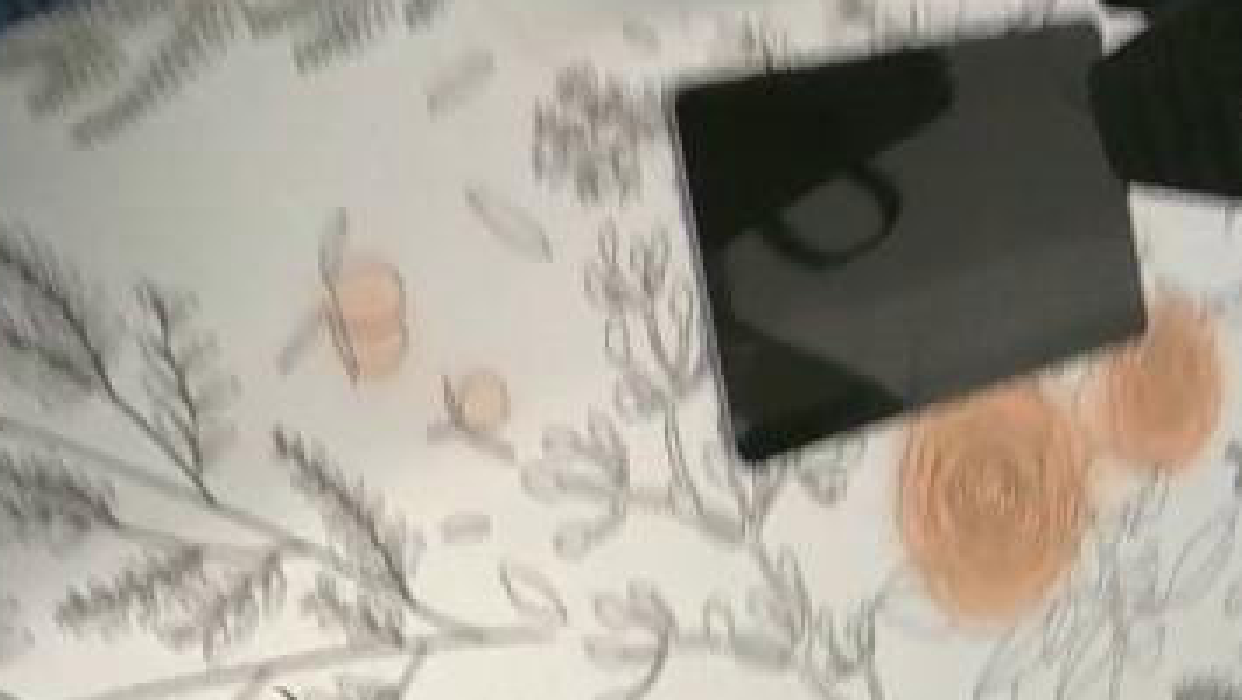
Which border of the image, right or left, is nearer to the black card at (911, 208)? right
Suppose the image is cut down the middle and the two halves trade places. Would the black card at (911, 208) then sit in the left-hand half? yes
